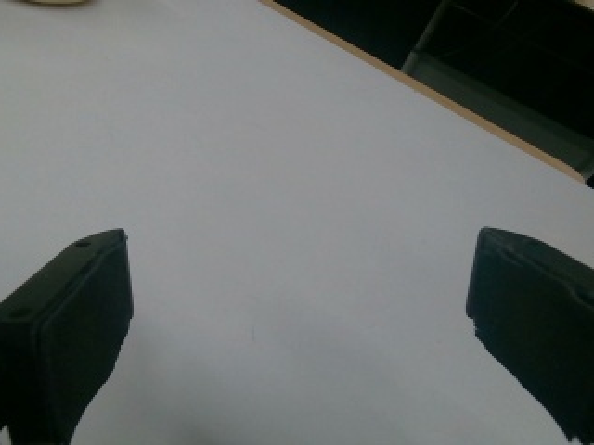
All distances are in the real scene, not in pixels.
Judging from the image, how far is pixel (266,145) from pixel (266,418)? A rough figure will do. 17 centimeters
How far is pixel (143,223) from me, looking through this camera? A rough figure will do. 18 centimeters
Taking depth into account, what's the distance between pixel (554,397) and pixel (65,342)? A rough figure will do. 8 centimeters
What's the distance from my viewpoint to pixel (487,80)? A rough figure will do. 167 centimeters
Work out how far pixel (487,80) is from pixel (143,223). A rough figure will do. 179 centimeters
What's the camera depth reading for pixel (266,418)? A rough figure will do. 14 centimeters
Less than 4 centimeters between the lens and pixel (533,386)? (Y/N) N
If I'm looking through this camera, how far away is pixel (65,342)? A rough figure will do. 6 centimeters
